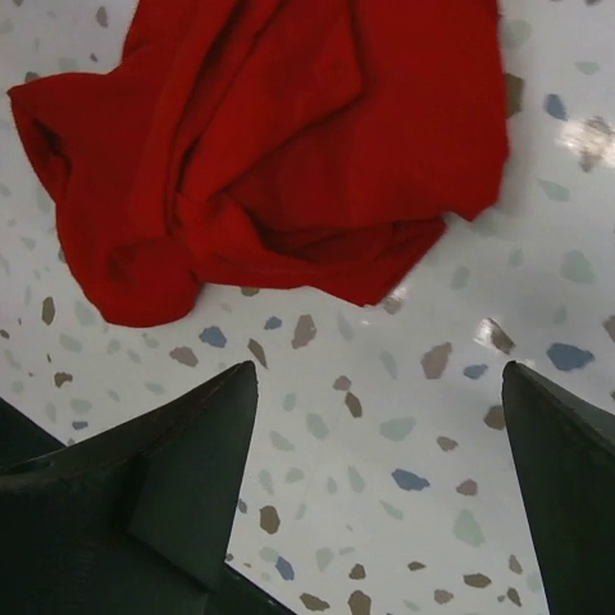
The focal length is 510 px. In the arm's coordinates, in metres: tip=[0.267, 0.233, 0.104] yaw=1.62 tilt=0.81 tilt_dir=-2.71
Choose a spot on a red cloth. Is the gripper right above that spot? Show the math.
Red cloth: at (268, 144)
Where the gripper would land: (454, 328)
Gap right in the picture ≈ -0.048 m
Gap up in the picture ≈ 0.072 m
Picture right, in the arm's axes = (cos(yaw), sin(yaw)) = (cos(1.62), sin(1.62)) = (-0.049, 0.999)
Picture up, in the arm's axes = (-sin(yaw), cos(yaw)) = (-0.999, -0.049)
Move = gap right × picture right + gap up × picture up = -0.048 × (-0.049, 0.999) + 0.072 × (-0.999, -0.049) = (-0.070, -0.051) m
Target = tip + move = (0.267, 0.233) + (-0.070, -0.051) = (0.197, 0.182) m
Length of the move = √((-0.070)² + (-0.051)²) = 0.087 m
Lined up (within 0.02 m)? 0.087 ≥ 0.02, so no
